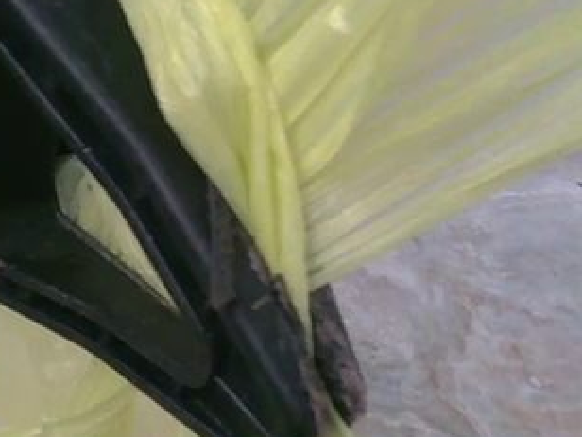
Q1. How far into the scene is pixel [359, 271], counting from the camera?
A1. 53.1 centimetres

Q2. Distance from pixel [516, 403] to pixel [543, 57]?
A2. 41.2 centimetres

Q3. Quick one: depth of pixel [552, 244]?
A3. 59.4 centimetres

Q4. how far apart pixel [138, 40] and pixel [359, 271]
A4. 45.8 centimetres

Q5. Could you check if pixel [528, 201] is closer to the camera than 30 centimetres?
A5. No

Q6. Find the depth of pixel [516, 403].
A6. 45.7 centimetres

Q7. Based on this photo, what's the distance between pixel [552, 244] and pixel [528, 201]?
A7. 5.7 centimetres

